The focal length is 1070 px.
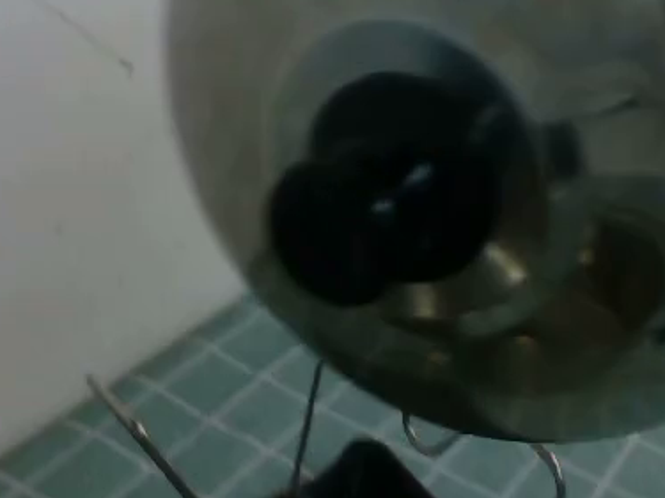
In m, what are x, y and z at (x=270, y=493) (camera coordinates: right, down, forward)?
(-0.033, 0.132, 0.580)

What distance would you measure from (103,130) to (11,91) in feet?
0.209

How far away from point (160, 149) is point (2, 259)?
107mm

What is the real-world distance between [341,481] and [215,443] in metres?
0.079

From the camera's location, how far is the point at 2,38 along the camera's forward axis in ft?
1.618

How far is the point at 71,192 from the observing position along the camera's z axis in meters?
0.563

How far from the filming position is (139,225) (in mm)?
612

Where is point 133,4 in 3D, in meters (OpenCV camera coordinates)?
(-0.098, -0.121, 0.545)

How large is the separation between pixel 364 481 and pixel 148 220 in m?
0.191

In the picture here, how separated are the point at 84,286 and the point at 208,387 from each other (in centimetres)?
10.2

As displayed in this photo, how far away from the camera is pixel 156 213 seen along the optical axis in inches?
24.41

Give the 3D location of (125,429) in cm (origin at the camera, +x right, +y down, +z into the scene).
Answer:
(-11.7, 10.3, 61.6)

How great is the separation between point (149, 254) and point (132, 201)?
0.132 ft

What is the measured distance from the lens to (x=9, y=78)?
1.659 feet

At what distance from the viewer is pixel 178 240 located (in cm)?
64.3

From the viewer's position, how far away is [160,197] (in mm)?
618

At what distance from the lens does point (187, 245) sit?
65.3cm

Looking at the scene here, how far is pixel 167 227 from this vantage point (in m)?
0.631
